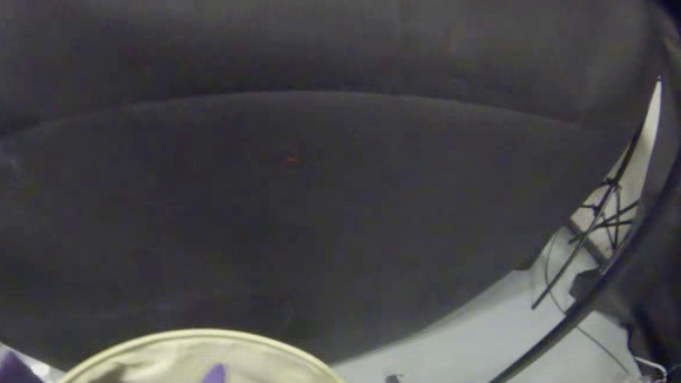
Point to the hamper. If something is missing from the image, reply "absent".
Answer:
(154,373)
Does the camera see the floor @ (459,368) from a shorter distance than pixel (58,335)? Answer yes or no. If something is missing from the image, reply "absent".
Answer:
no
